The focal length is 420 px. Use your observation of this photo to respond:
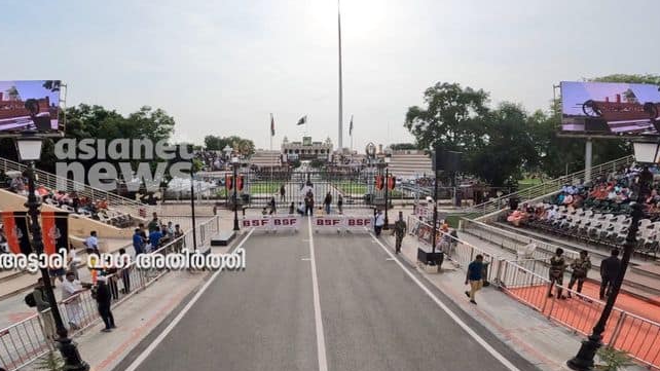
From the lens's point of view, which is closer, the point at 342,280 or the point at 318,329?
the point at 318,329

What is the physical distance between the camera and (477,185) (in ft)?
142

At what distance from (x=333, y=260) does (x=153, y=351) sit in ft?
32.4

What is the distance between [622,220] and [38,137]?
2112cm

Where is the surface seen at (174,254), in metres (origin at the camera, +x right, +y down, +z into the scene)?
(-5.99, 2.65, 15.72)

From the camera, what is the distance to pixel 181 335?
9569mm

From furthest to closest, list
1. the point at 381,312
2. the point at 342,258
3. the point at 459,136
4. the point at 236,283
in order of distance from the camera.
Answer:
the point at 459,136 > the point at 342,258 > the point at 236,283 > the point at 381,312

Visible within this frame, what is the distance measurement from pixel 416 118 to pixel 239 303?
43.9 metres

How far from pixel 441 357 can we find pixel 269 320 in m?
4.30

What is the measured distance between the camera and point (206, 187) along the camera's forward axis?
4604 centimetres

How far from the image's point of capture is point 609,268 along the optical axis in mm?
12317

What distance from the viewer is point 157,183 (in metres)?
43.9

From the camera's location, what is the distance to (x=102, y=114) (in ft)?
139

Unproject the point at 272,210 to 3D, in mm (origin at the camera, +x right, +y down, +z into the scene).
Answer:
(-4260, 1845, 30818)

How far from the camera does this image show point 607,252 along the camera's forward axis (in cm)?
1814

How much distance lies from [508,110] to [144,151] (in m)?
36.4

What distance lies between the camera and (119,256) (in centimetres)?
1472

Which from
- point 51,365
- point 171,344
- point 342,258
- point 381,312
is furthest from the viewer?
point 342,258

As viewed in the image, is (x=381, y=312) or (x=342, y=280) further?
(x=342, y=280)

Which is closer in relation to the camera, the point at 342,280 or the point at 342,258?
the point at 342,280

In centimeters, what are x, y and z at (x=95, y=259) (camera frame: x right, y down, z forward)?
(-736, 232, 1266)

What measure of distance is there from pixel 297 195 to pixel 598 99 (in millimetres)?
28131

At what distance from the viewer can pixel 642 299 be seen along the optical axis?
13.2m
